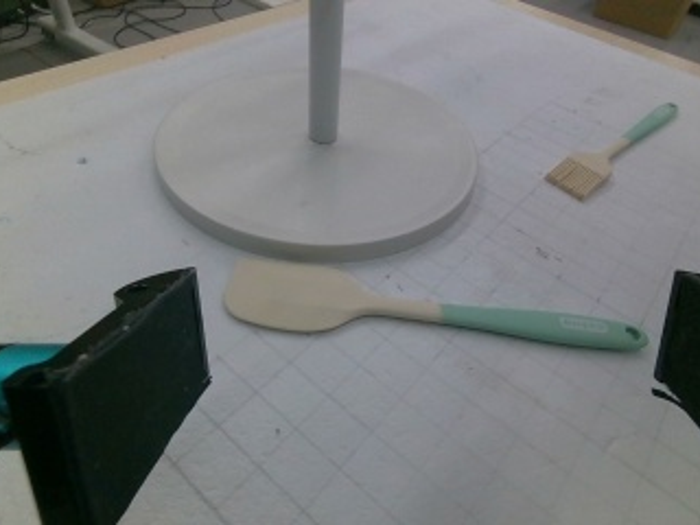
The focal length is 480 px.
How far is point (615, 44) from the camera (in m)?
0.55
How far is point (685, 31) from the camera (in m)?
2.57
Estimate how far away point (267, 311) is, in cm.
22.4
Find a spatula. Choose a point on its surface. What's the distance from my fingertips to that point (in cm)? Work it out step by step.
Where the fingertips would meet: at (424, 293), depth ~ 11.4 cm
Spatula: at (412, 313), depth ~ 23.1 cm
Forward = object depth - fingertip depth = 23.1 - 11.4 = 11.7 cm
Right of the fingertips ~ 0.4 cm
Down from the fingertips ~ 1.8 cm
Distance = sqrt(forward**2 + right**2 + down**2) = sqrt(11.7**2 + 0.4**2 + 1.8**2) = 11.8 cm
